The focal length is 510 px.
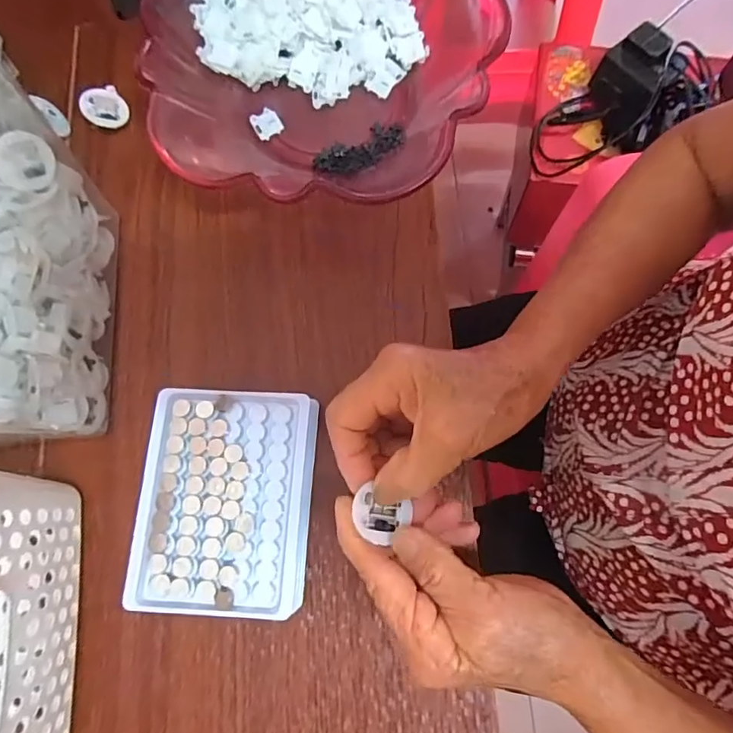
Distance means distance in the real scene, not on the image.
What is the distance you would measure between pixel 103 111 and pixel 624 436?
0.449m

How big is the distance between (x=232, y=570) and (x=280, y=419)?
92 mm

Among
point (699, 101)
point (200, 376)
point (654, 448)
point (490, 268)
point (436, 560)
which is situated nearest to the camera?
point (436, 560)

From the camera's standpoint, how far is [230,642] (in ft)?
1.068

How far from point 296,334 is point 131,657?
0.758 feet

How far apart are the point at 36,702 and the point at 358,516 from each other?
0.640 feet

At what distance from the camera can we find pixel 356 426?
0.832 feet

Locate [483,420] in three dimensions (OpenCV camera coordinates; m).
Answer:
(0.055, 0.025, 0.237)

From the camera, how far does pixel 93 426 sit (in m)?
0.349

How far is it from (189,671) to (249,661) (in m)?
0.037

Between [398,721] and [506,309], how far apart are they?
14.25 inches

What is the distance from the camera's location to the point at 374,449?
27.9 centimetres

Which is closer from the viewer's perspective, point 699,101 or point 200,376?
point 200,376

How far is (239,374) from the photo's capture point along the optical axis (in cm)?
36.9

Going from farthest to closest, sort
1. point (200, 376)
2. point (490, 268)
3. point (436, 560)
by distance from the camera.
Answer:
1. point (490, 268)
2. point (200, 376)
3. point (436, 560)

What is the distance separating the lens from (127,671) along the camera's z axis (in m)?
0.327

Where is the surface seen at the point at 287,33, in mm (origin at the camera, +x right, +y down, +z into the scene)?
(-60, -255, 391)

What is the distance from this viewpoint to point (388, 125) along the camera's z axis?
38.9 cm

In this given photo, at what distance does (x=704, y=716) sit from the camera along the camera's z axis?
0.243 m

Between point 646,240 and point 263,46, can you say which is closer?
point 646,240

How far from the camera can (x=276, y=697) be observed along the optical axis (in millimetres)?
315

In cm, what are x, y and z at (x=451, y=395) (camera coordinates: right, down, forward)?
(4.0, 1.4, 23.7)
